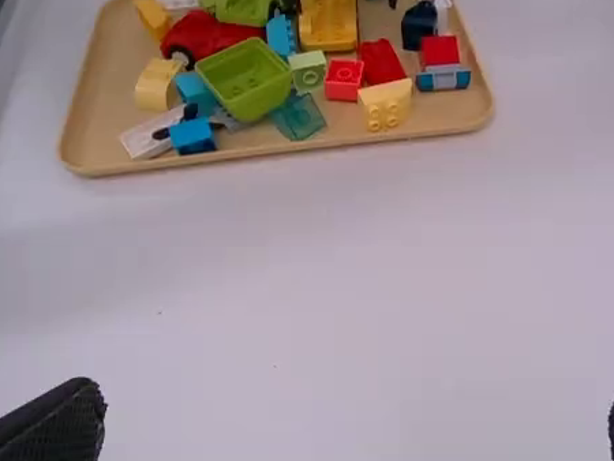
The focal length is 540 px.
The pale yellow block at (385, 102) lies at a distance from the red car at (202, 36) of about 201 millimeters.
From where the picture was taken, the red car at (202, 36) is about 517 millimeters away.
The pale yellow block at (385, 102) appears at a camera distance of 436 millimeters.
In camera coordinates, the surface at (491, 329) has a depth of 347 millimeters.
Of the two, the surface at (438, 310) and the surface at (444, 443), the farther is the surface at (438, 310).
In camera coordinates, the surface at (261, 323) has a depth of 371 millimeters.
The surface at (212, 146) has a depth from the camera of 452 millimeters.
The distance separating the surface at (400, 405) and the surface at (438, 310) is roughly 70 millimeters.
